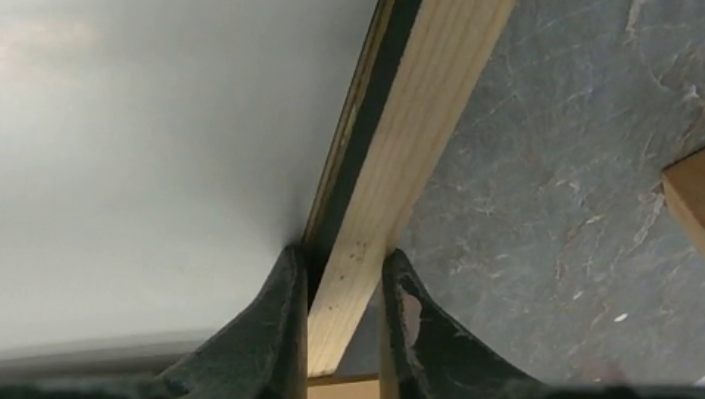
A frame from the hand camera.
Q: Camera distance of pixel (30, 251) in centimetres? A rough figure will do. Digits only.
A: 13
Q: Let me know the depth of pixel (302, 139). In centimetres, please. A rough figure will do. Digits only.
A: 12
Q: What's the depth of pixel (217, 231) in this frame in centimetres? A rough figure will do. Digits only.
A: 14
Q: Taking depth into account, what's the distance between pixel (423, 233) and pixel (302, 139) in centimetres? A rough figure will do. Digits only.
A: 6
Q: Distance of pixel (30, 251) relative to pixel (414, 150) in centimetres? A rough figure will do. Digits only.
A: 8
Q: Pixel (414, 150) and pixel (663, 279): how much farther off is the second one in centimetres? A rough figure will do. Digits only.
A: 15
